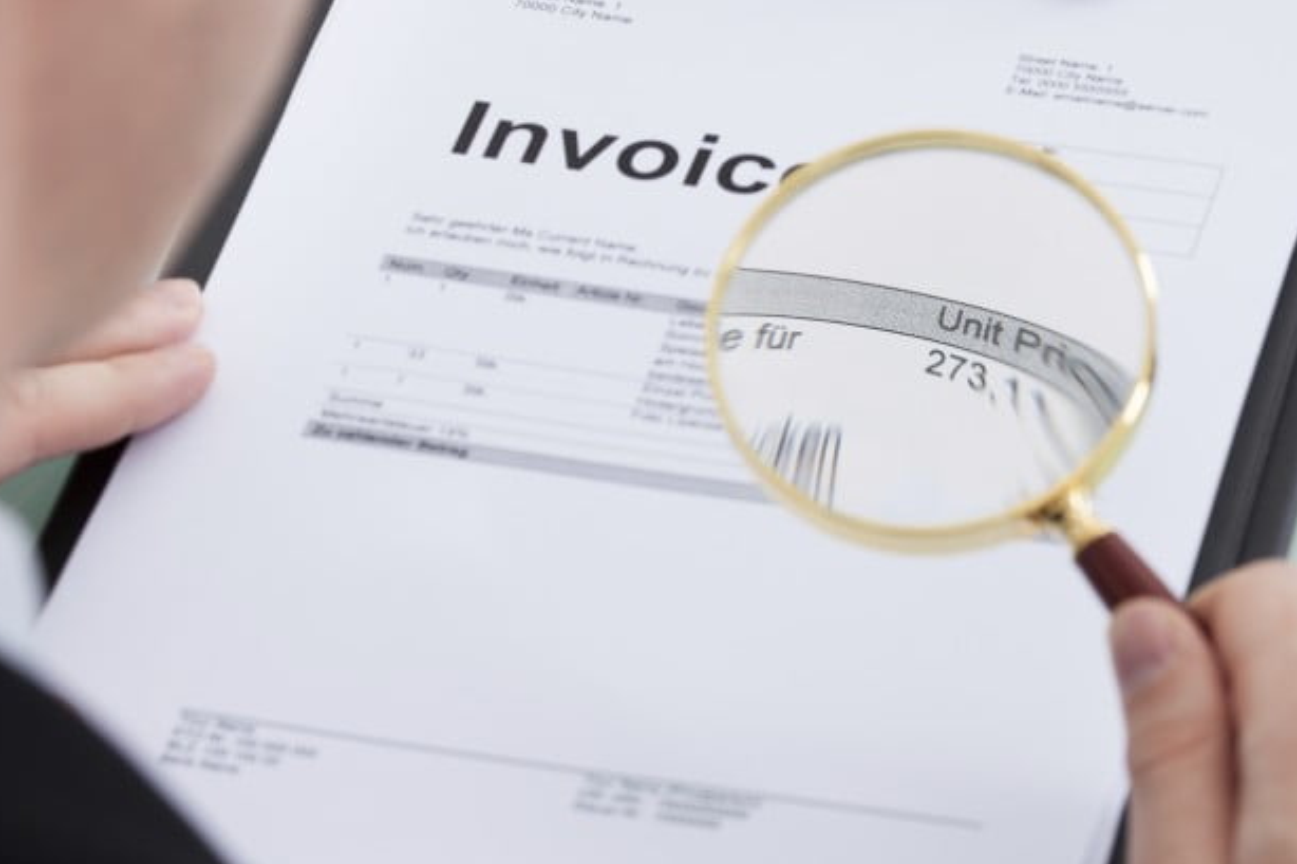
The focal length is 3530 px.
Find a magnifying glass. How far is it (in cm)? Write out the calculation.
Position in the image: (941, 347)
Endpoints: (744, 227), (1169, 590)
Size in the image = sqrt((1169 - 744)**2 + (590 - 227)**2) = 559 px
Real size ~ 9.9 cm
Depth = focal length * real size / size in the image = 3530 * 9.9 / 559 = 62.5 cm
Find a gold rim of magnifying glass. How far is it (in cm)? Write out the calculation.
Position in the image: (987, 527)
Endpoints: (801, 167), (1078, 543)
Size in the image = sqrt((1078 - 801)**2 + (543 - 167)**2) = 467 px
Real size ~ 8.0 cm
Depth = focal length * real size / size in the image = 3530 * 8.0 / 467 = 60.5 cm
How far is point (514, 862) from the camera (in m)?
0.608
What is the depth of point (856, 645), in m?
0.626
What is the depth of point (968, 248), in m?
0.640
